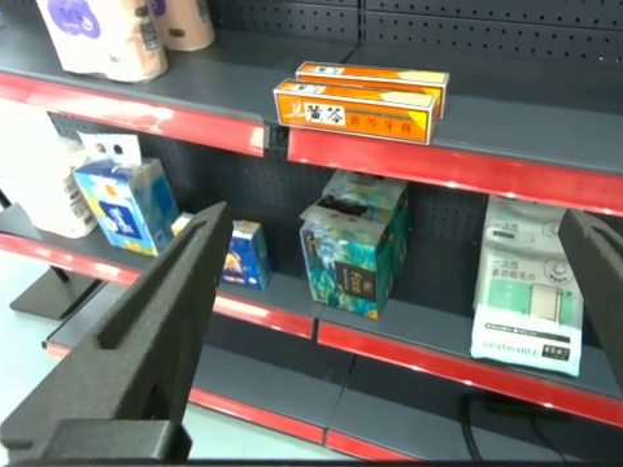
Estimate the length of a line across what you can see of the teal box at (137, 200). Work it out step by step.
Actual size: about 15.2 cm
Edge pixels: (98, 221), (169, 185)
Size in pixels = sqrt((169 - 98)^2 + (221 - 185)^2) = 80 px
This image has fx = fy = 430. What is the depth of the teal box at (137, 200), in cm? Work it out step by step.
Depth = focal length * actual size / size in pixels = 430 * 15.2 / 80 = 81.7 cm
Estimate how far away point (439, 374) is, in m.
0.727
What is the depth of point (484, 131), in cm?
48.9
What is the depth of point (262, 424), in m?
1.024
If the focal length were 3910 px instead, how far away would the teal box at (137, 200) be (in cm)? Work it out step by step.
Depth = focal length * actual size / size in pixels = 3910 * 15.2 / 80 = 742.9 cm
